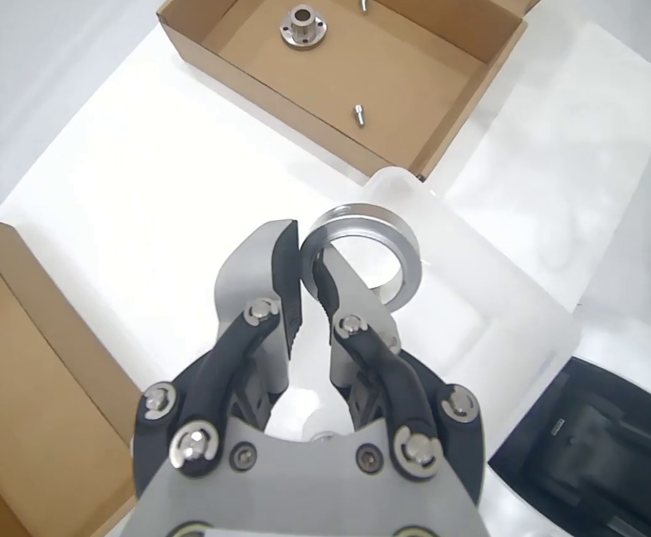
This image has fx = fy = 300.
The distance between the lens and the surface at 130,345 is 29.0 cm.
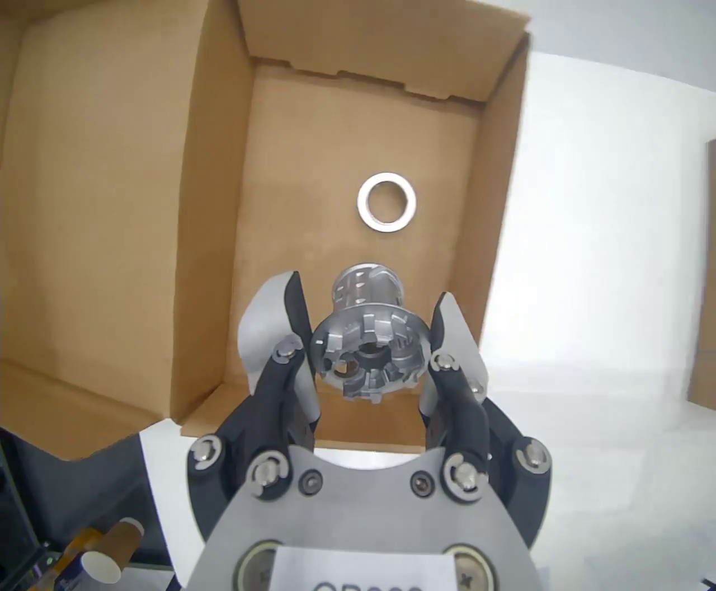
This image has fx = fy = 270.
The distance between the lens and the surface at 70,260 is 18.6 cm.
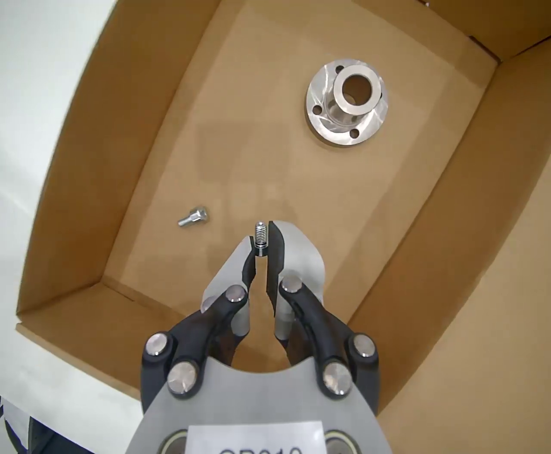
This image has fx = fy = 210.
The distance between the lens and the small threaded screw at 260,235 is 11.8 cm.
